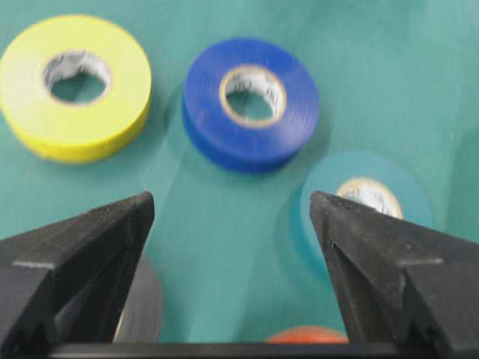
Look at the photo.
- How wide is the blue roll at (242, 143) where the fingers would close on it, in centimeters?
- ~7.5 centimeters
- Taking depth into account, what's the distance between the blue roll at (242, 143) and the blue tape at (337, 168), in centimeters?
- ~5.2 centimeters
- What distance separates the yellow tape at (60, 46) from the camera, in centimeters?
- ~25.2 centimeters
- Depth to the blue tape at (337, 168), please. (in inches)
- ~10.1 inches
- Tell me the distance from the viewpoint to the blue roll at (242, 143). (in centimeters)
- ~25.1 centimeters
